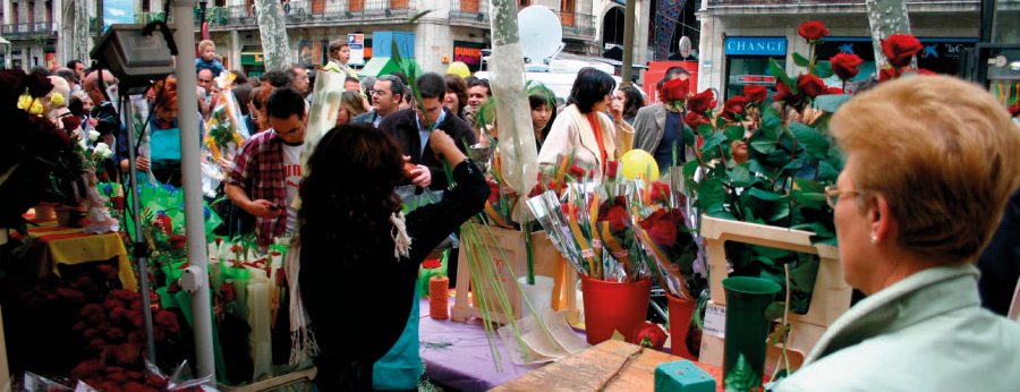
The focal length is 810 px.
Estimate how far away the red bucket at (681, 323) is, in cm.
252.0
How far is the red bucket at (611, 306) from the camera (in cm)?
269.7
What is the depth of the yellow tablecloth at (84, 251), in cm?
285.2
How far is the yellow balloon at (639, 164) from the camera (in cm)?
341.8
